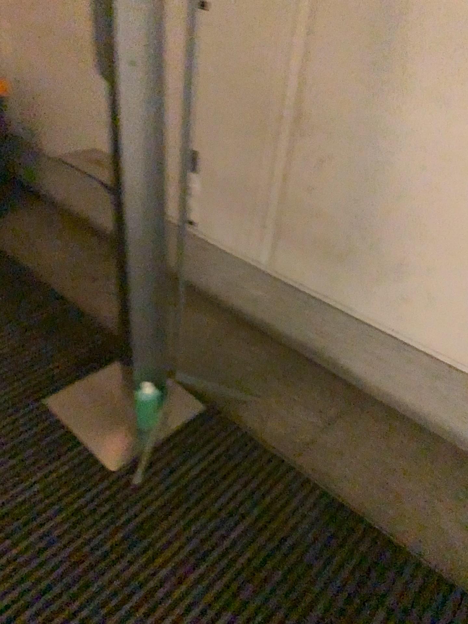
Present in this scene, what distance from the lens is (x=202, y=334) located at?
2.14 metres

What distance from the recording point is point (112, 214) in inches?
52.4

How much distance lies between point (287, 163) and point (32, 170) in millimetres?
1709

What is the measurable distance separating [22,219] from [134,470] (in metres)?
1.71

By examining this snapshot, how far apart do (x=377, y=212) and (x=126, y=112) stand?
32.9 inches

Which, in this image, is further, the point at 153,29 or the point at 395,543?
the point at 395,543

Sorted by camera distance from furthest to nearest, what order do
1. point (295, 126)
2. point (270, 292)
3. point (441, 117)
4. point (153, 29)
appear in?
point (270, 292)
point (295, 126)
point (441, 117)
point (153, 29)

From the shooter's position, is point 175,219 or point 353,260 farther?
point 175,219

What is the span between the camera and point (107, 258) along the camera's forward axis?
7.94 ft

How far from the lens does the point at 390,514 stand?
5.04 ft

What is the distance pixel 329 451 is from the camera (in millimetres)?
1701

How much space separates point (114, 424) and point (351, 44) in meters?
1.35

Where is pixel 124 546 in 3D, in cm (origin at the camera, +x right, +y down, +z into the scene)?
(-29, 63, 137)

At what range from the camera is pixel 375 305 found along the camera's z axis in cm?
179

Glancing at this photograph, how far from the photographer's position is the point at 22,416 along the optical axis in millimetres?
1689

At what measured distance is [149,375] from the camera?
174 centimetres

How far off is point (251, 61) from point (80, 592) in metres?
1.61

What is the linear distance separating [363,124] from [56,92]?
1.55m

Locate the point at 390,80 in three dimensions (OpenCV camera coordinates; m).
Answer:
(0.44, -0.62, 1.45)

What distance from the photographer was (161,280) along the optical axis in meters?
2.10

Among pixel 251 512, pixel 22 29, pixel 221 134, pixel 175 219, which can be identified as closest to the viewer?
pixel 251 512

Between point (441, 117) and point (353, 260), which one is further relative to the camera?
point (353, 260)

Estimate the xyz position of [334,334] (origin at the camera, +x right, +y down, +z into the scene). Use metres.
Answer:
(0.38, 0.11, 1.96)
